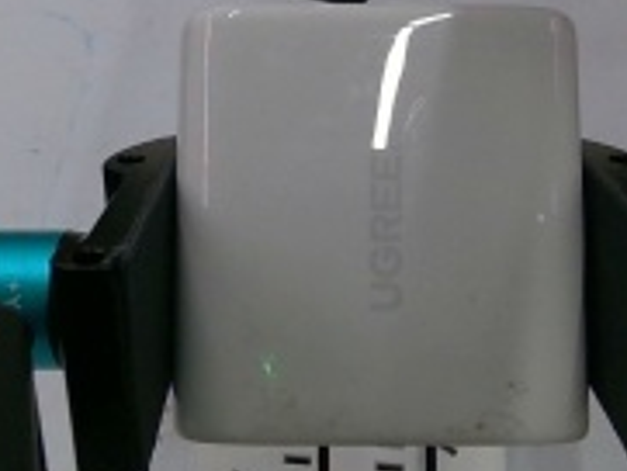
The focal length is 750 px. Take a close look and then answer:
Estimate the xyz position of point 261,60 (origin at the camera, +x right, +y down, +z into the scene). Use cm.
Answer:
(-0.6, -2.1, 8.7)

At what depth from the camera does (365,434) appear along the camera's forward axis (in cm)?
8.9

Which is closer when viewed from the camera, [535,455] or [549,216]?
[549,216]

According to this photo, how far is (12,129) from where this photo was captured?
311 millimetres

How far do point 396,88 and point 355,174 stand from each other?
1.1 cm

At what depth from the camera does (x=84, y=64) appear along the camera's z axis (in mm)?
321

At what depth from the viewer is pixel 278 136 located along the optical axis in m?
0.088

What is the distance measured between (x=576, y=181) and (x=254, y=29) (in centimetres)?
4.2

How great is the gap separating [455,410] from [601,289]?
0.073 ft

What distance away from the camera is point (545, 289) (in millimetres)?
88

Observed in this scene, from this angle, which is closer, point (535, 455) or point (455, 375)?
point (455, 375)

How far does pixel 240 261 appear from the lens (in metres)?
0.088

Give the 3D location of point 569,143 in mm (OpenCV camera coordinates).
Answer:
(30, -11, 89)

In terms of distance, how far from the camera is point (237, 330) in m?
0.088

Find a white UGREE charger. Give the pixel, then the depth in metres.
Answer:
(375,240), 0.087 metres

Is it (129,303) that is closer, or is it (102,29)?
(129,303)

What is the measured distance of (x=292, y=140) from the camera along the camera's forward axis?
0.088m
